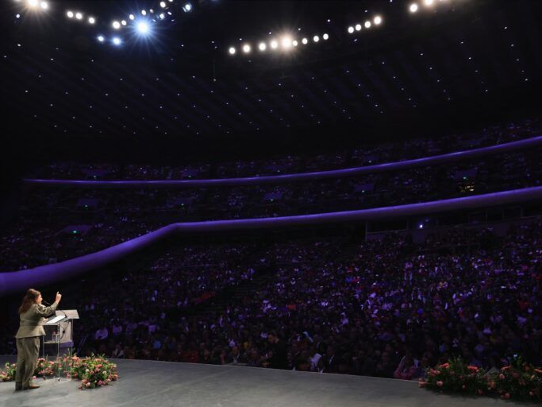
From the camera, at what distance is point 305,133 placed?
35180mm

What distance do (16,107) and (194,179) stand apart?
43.7ft

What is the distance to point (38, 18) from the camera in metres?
16.6

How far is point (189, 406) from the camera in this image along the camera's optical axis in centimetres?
519

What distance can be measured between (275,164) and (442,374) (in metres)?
30.1

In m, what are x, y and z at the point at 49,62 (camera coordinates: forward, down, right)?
(22.25, -6.99, -10.98)

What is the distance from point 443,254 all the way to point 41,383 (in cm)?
1740

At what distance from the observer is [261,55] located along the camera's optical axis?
19.1 metres

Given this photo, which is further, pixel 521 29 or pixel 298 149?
pixel 298 149

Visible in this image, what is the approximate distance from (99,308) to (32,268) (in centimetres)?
450

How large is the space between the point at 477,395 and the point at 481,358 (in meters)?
4.27

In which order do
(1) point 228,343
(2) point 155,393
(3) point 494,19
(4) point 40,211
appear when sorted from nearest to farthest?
(2) point 155,393 < (1) point 228,343 < (3) point 494,19 < (4) point 40,211

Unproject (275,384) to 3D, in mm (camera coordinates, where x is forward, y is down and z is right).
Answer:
(6266, 2525, 67)

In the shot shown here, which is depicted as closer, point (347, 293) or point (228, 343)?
point (228, 343)

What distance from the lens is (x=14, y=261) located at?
69.1 ft

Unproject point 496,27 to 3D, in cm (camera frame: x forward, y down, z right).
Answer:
(1960, -770, 988)

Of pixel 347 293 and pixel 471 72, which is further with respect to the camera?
pixel 471 72

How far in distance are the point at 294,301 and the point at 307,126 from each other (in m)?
20.6

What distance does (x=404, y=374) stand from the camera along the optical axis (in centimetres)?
872

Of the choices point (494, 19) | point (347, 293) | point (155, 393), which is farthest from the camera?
point (494, 19)

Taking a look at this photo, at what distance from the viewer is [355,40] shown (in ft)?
58.2

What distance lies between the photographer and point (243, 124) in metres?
33.9

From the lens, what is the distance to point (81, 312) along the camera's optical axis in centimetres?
1894
